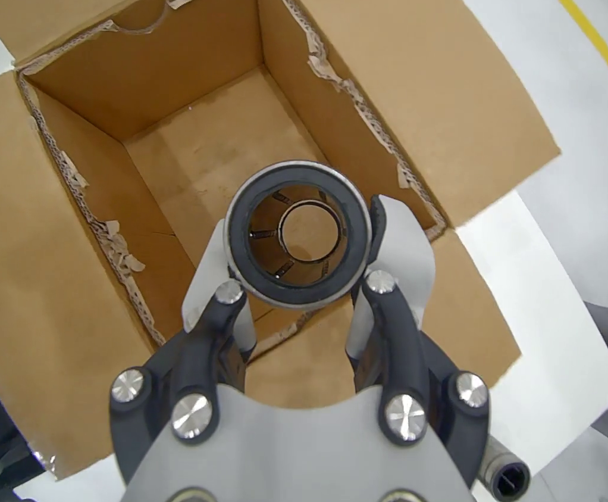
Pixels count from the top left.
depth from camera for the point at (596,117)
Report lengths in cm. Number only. 108.8
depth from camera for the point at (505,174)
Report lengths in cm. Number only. 21.2
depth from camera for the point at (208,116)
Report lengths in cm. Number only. 35.9
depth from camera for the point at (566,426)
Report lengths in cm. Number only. 37.9
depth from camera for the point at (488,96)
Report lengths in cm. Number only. 20.8
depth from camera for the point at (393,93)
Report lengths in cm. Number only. 21.0
